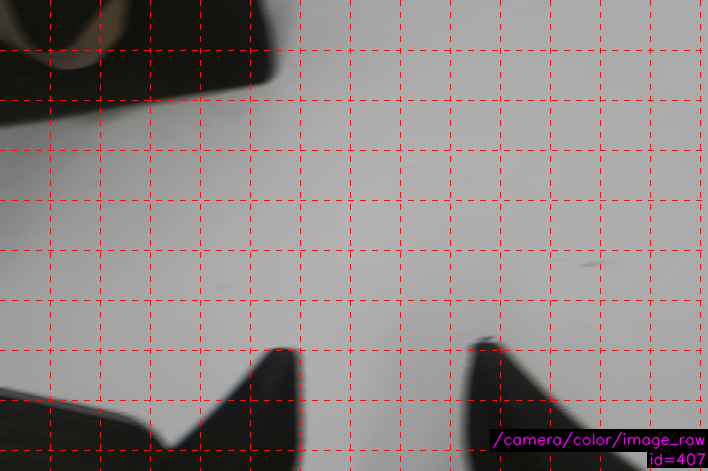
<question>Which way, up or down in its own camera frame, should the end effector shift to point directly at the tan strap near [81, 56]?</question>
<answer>up</answer>
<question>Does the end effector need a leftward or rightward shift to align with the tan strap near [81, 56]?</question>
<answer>left</answer>
